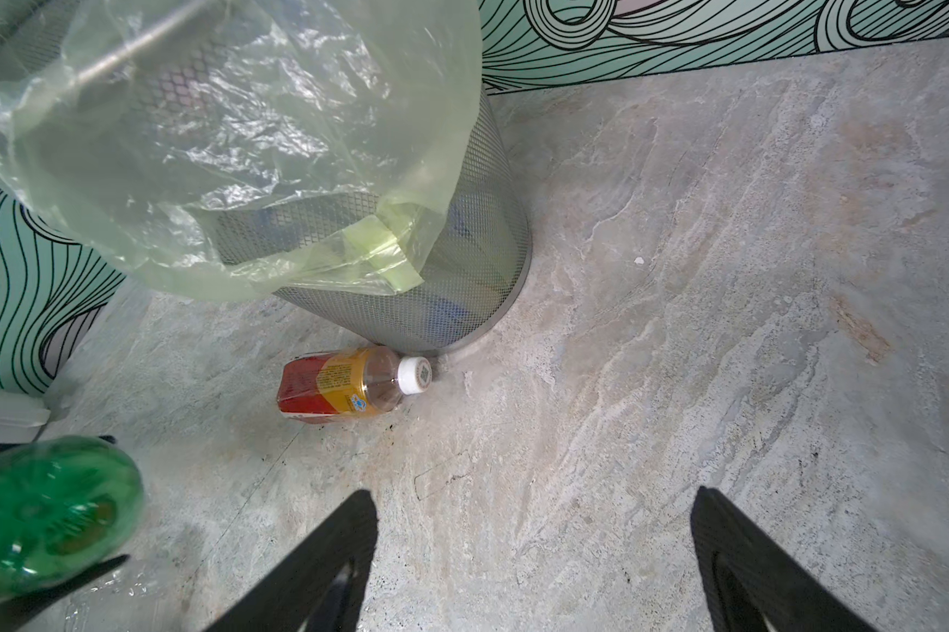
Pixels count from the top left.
In the gripper's forward direction, the gap from the tips to the red-orange labelled bottle at x=338, y=382 measures 0.190 m.
Centering the tool tip on the red-orange labelled bottle at x=338, y=382 calls for a sideways translation of 0.163 m to the left.
